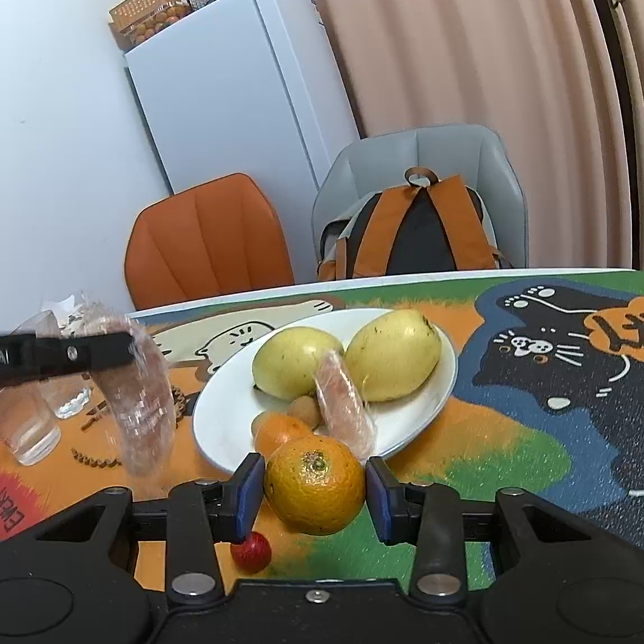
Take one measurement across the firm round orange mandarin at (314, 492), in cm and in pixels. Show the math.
Real size ≈ 3.3 cm
Edge pixels: (314, 435), (314, 534)
Apparent size = 534 − 435 = 99 px
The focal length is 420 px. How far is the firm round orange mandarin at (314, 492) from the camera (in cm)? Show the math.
Depth = focal length × real size / apparent size = 420 × 3.3 / 99 = 14.0 cm
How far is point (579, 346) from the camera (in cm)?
31.3
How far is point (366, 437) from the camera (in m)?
0.261
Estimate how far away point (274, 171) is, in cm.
110.1
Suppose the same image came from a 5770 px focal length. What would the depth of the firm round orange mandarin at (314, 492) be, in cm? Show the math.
Depth = focal length × real size / apparent size = 5770 × 3.3 / 99 = 192.3 cm
